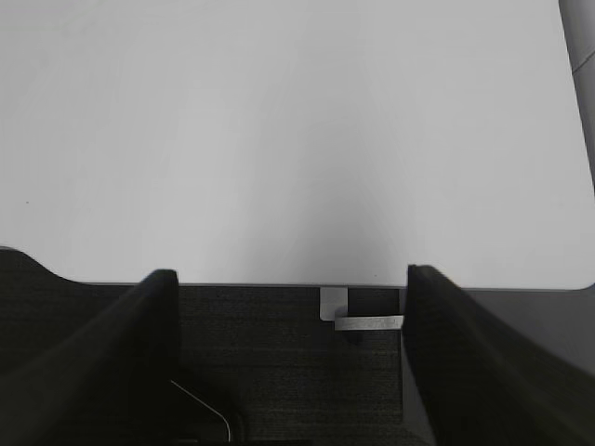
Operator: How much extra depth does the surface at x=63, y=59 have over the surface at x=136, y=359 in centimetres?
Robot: roughly 27.0 cm
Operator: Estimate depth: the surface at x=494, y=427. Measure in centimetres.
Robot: roughly 7.4 cm
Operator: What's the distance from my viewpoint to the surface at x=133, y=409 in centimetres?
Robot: roughly 8.9 cm
